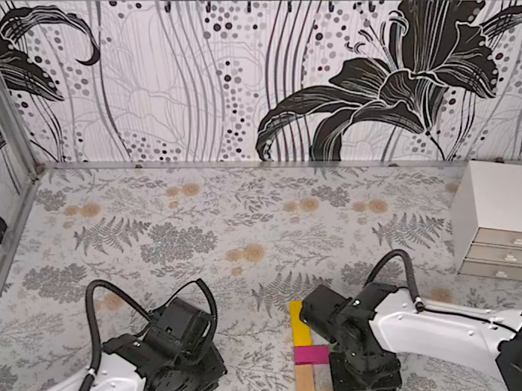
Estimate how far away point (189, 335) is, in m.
0.706
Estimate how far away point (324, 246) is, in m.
1.092
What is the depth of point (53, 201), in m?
1.176
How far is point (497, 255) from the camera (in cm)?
99.0
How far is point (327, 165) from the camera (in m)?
1.265
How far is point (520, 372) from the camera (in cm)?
47.9
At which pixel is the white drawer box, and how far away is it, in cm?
(513, 229), 92.2 cm
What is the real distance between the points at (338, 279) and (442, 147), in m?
0.434
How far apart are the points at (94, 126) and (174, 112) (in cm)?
18.3
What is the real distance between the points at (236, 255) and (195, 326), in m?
0.375
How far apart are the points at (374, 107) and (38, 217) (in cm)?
75.1
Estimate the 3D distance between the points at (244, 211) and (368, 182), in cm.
28.4
